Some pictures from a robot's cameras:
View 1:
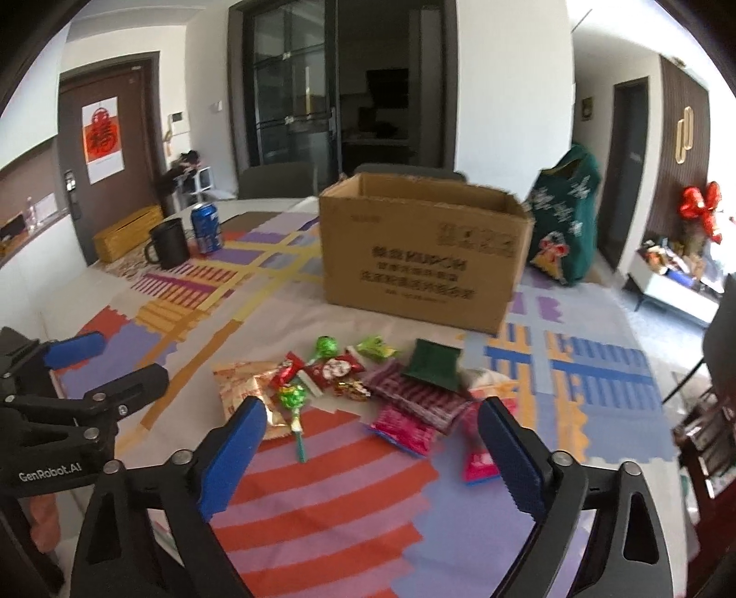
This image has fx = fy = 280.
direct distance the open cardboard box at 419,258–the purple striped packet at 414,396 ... 6 inches
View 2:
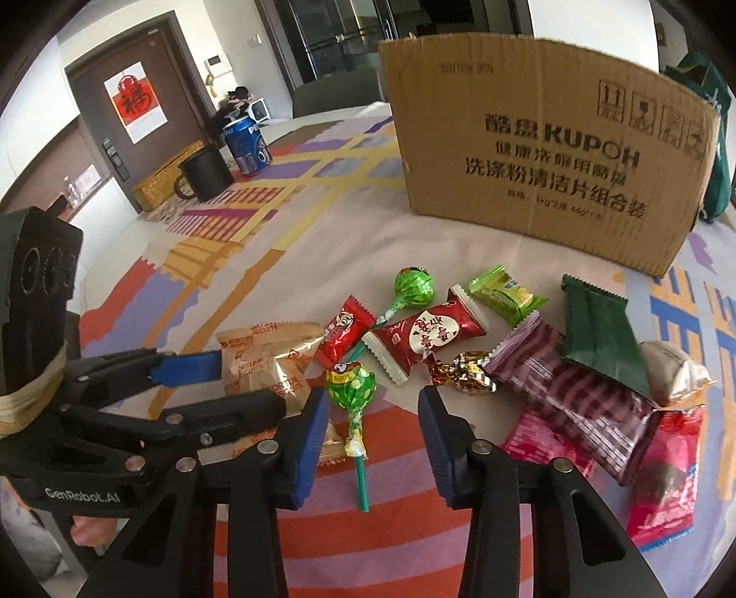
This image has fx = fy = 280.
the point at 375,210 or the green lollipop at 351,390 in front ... the green lollipop at 351,390
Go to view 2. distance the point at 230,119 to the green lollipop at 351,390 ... 91 inches
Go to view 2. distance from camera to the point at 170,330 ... 9 inches
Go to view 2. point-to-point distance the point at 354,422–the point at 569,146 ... 8 inches
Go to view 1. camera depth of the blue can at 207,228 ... 20 inches
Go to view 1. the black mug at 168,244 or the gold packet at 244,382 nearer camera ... the gold packet
